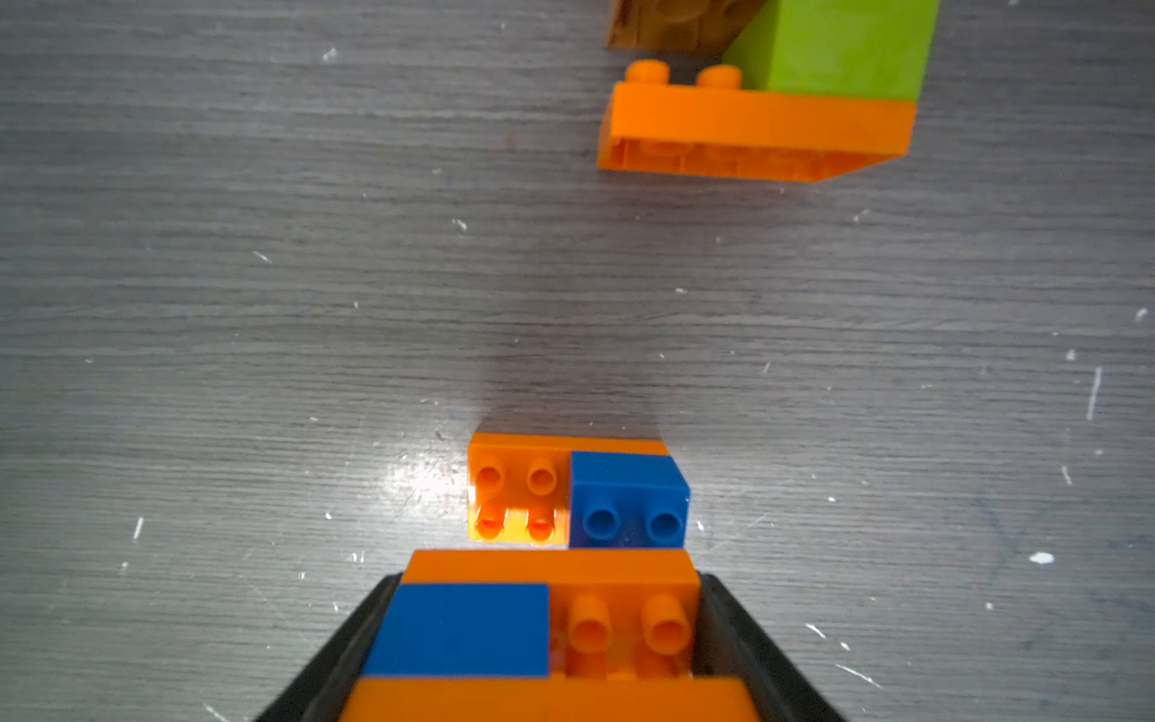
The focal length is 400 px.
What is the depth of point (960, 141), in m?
0.112
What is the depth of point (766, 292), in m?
0.122
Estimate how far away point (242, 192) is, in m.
0.119
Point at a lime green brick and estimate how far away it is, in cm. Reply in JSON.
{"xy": [852, 49], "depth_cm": 8.1}
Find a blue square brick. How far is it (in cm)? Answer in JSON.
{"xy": [455, 630], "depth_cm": 7.4}
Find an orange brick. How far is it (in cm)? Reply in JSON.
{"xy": [716, 129], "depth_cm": 8.5}
